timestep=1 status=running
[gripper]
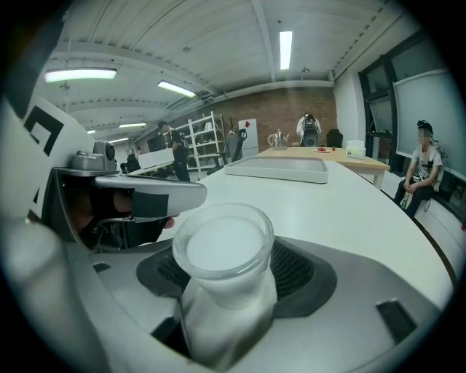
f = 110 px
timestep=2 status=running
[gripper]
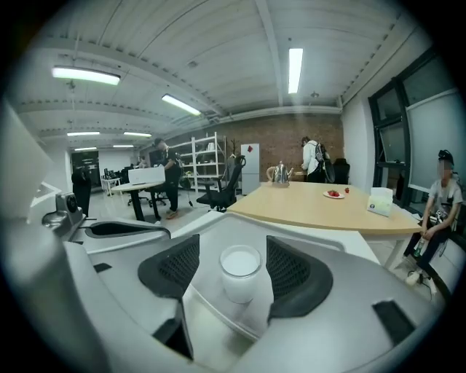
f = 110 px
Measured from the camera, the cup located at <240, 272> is 0.18 m away.
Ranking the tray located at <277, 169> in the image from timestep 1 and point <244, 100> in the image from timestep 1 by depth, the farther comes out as point <244, 100> in the image from timestep 1.
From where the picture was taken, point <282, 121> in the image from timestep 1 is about 3.04 m away.
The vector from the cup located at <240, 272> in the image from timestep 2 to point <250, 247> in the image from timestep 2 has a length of 0.08 m.
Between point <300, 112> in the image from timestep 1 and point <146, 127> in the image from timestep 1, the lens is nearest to point <300, 112> in the image from timestep 1.
